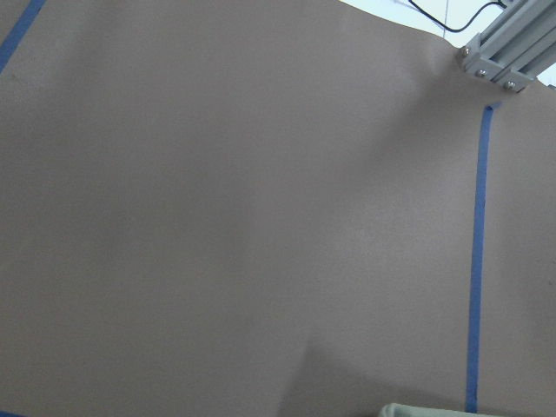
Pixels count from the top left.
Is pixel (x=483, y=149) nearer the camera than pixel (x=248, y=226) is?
No

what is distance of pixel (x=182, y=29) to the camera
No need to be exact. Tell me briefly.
Somewhere near 0.34 meters.

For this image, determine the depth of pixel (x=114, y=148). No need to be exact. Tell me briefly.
Approximately 0.29 meters.

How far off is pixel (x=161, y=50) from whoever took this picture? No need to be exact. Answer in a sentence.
Pixel (x=161, y=50) sits about 0.32 meters away.

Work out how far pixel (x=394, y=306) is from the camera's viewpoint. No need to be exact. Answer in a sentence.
It's about 0.30 meters away.

